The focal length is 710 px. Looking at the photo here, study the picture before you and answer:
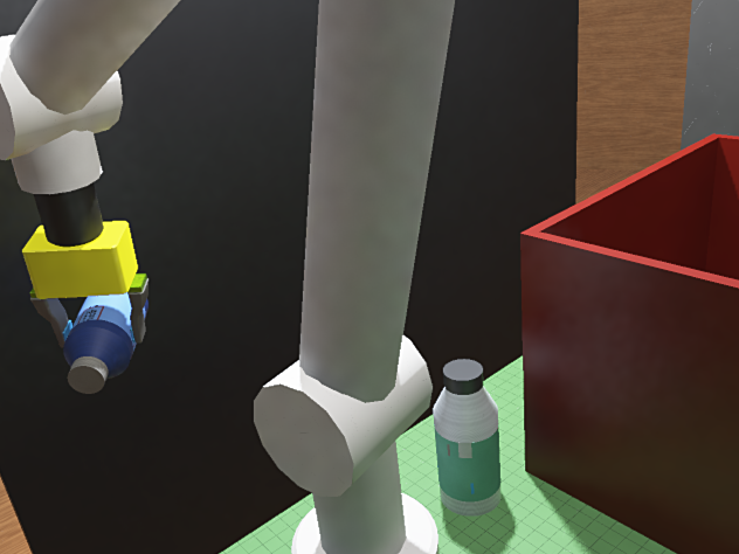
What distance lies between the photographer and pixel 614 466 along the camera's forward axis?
1.739ft

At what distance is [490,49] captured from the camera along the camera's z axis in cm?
103.8

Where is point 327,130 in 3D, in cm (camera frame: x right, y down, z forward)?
(-2.0, -7.1, 33.9)

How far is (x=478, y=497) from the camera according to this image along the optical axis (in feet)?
1.836

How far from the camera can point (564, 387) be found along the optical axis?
53.9cm

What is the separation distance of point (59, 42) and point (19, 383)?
409mm

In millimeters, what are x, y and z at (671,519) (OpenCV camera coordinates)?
(215, 172, 507)

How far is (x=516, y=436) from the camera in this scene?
651 millimetres

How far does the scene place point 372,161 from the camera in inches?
13.27

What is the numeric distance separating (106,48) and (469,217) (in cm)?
74.7

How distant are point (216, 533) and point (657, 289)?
0.699 metres

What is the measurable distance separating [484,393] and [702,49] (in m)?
0.555

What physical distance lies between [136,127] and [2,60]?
0.254 m

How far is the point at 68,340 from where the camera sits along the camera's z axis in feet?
1.982

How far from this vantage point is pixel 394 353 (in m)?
0.420

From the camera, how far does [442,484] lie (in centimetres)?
57.2

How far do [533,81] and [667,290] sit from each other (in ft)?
2.471

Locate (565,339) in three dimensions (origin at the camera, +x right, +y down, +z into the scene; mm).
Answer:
(143, 46, 521)
